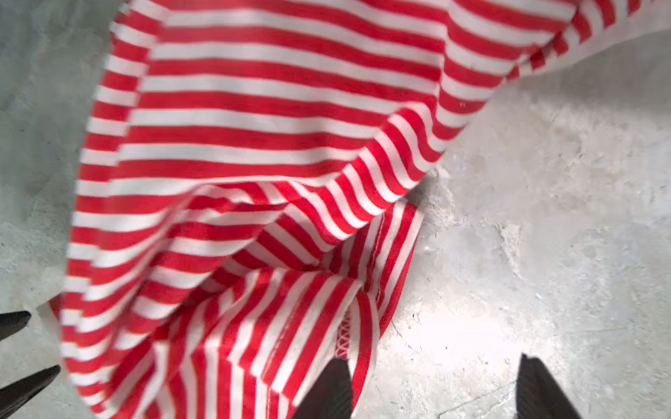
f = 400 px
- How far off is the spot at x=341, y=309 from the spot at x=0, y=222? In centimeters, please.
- They're about 22.0 centimeters apart.
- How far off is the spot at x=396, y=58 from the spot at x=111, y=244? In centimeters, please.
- They're about 10.1 centimeters apart.
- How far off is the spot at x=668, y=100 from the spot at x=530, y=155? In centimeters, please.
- They're about 5.6 centimeters apart.
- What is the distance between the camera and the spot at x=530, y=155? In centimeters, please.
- Somewhere near 15.6 centimeters.
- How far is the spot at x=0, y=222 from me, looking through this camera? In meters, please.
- Around 0.271 meters.
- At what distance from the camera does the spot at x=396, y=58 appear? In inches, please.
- I'd estimate 5.0 inches.
